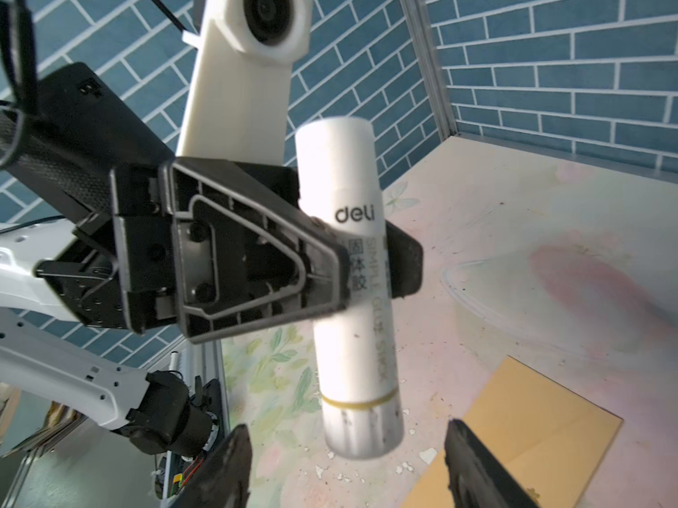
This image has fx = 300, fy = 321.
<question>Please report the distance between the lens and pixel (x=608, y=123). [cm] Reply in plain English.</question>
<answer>The camera sees pixel (x=608, y=123) at a depth of 46.5 cm.</answer>
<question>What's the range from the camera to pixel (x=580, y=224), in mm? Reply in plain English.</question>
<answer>From the lens, pixel (x=580, y=224) is about 425 mm away.</answer>
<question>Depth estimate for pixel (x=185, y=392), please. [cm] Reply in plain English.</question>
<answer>The camera is separated from pixel (x=185, y=392) by 45.2 cm.</answer>
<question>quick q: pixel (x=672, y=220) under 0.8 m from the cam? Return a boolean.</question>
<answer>true</answer>
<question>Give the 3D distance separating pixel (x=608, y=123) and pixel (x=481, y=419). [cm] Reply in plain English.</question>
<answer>As the crow flies, pixel (x=608, y=123) to pixel (x=481, y=419) is 46.5 cm.</answer>
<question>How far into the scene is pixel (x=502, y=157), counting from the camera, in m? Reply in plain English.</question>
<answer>Pixel (x=502, y=157) has a depth from the camera of 0.603 m.</answer>
